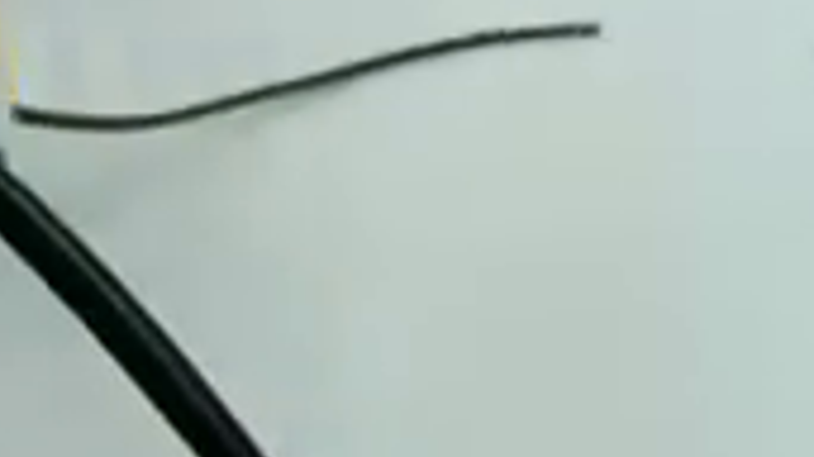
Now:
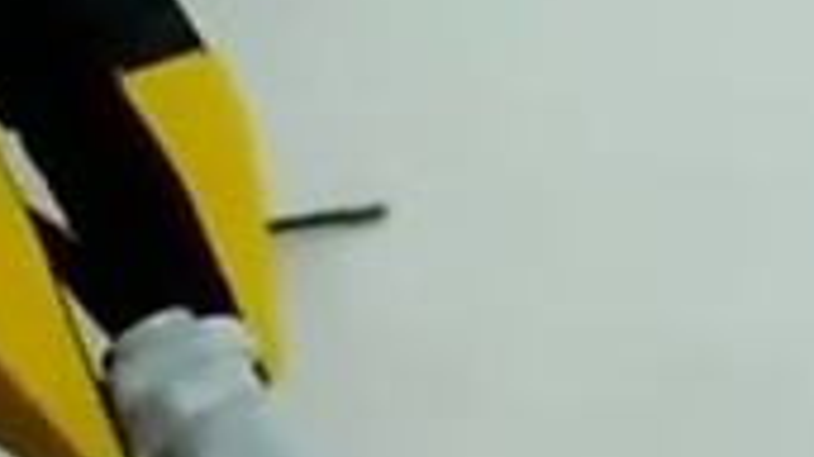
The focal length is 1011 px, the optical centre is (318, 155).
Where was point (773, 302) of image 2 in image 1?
[661, 153]
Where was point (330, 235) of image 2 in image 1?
[199, 136]
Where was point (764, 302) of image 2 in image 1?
[651, 154]
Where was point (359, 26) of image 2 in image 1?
out of view
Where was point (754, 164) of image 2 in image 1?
[630, 31]
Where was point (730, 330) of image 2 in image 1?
[618, 182]
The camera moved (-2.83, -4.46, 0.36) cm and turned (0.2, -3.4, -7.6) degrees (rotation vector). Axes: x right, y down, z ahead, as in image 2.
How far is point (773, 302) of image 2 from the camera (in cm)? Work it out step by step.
Same point in image 1: (661, 153)
Lens distortion: too large to triangulate
Estimated depth ≈ 42.9 cm
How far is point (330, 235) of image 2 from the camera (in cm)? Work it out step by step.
Same point in image 1: (199, 136)
Lens distortion: small
Corrected for the turn = (199, 136) rotated by (-0.2, 3.4, 7.6) degrees = (263, 128)
Shift in y = 128 - 235 = -107 px
Pixels from centre = 128 - 155 = -27 px
Depth = (focal length · move down - pixels from centre · move ahead) / shift = (1011 · (-4.46) - (-27) · 0.36) / (-107) = (-4509.06 - (-9.72)) / (-107) = -4499.34 / (-107) = 42.0 cm
